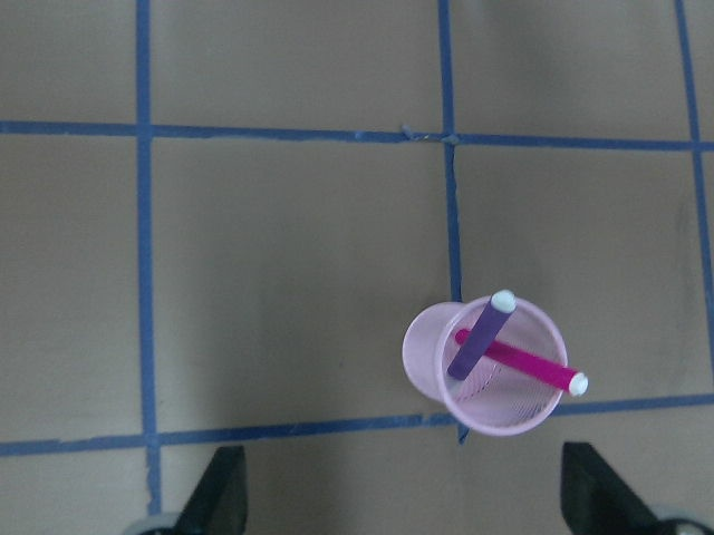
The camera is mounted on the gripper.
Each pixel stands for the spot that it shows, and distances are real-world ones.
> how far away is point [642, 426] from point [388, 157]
0.337 meters
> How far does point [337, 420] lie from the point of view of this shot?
0.438 meters
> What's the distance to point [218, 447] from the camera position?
0.421 meters
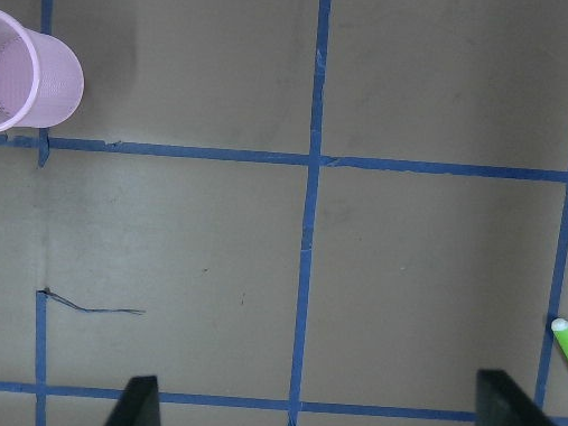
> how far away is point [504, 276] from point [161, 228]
0.324 meters
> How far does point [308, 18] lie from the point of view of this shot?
0.449 meters
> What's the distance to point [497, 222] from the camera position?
0.481 meters
